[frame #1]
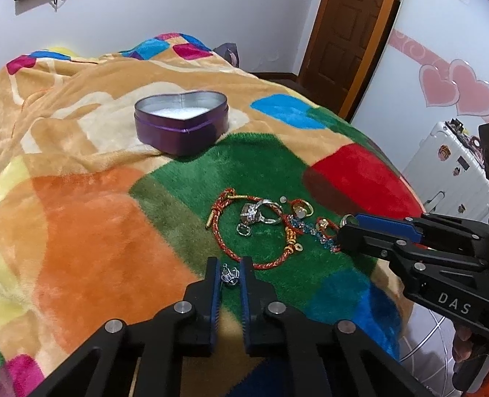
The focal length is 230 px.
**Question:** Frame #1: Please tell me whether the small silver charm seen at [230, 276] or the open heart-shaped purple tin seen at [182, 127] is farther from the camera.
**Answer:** open heart-shaped purple tin

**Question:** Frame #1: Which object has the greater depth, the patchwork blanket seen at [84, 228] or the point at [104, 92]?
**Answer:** point at [104, 92]

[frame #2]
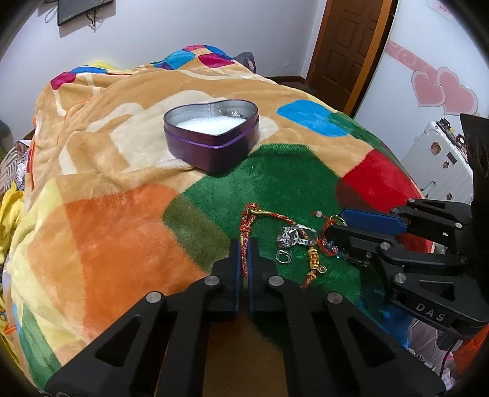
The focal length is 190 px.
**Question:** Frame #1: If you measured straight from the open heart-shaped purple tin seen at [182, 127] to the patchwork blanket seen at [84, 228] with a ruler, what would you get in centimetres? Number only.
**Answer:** 11.1

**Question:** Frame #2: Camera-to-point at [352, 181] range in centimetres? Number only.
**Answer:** 16.4

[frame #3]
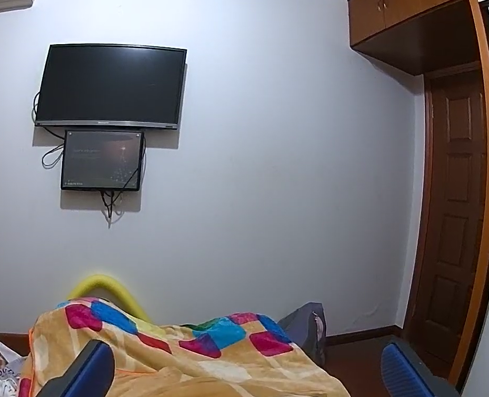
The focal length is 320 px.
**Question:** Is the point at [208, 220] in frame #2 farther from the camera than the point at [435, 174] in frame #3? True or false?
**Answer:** False.

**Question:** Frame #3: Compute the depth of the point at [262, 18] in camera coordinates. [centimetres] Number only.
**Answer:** 175.2

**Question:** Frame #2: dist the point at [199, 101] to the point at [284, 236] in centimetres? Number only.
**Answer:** 22.4

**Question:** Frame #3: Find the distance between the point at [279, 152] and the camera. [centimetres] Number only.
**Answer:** 180.7

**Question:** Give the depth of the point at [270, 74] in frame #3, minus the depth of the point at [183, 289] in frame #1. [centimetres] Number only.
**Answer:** 167.0

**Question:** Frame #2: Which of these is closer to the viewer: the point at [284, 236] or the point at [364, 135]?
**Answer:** point at [284, 236]

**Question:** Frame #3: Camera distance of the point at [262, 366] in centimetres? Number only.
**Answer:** 81.1

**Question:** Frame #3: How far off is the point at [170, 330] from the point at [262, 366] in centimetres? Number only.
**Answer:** 34.3

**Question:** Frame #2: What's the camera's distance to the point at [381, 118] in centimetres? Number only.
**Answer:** 84.0

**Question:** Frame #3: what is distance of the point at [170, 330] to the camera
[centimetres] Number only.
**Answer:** 98.0

